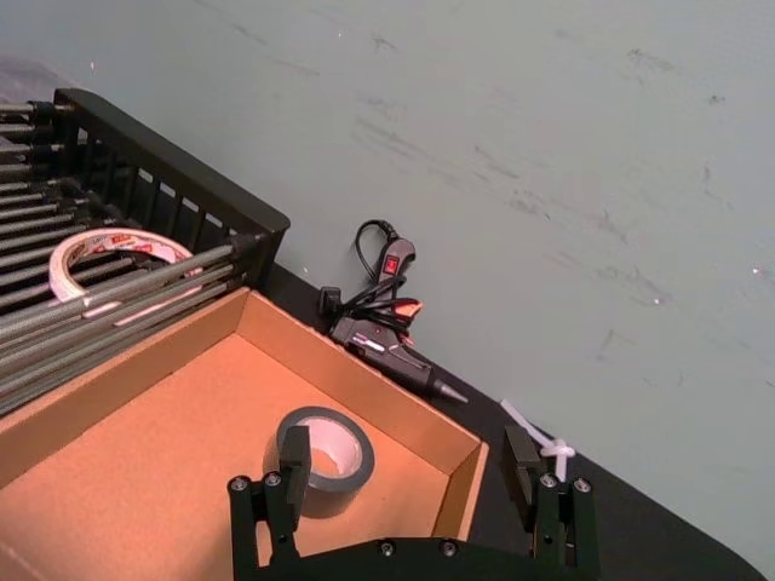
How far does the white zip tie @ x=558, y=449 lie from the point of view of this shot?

0.372 m

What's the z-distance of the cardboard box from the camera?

0.237 m

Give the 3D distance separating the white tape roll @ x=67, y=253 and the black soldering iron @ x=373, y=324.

0.216 m

